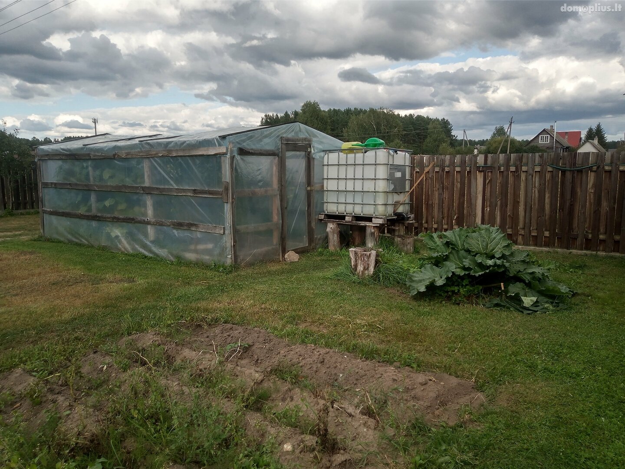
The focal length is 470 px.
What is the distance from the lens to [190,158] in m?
8.85

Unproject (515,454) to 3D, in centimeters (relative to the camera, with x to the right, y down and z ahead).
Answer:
(126, 137, 290)

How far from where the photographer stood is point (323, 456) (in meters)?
2.96

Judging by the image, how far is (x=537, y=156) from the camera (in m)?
9.08

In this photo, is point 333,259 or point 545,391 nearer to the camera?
point 545,391

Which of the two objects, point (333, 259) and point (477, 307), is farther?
point (333, 259)

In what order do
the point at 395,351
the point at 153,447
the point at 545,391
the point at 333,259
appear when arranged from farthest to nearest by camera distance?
the point at 333,259 > the point at 395,351 > the point at 545,391 > the point at 153,447

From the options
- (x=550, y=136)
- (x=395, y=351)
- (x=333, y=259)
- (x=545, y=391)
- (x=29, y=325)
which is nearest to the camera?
(x=545, y=391)

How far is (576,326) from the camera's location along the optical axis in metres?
5.05

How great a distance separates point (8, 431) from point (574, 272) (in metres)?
7.53

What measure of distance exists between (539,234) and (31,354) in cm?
861

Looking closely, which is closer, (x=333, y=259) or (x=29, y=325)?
(x=29, y=325)

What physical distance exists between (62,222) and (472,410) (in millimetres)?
11306

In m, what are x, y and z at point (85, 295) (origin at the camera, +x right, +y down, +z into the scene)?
(-3.28, 0.89, 6.74)

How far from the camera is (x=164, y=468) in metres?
2.87

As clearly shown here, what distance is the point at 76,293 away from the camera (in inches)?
272

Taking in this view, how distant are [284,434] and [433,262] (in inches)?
152

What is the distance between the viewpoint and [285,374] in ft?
13.1

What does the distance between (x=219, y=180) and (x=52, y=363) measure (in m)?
4.64

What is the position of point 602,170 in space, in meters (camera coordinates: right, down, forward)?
(5.26, -1.15, 8.45)

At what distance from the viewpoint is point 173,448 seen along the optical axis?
2.99 meters

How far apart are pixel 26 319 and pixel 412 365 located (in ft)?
15.4

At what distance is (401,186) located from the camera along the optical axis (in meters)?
9.46
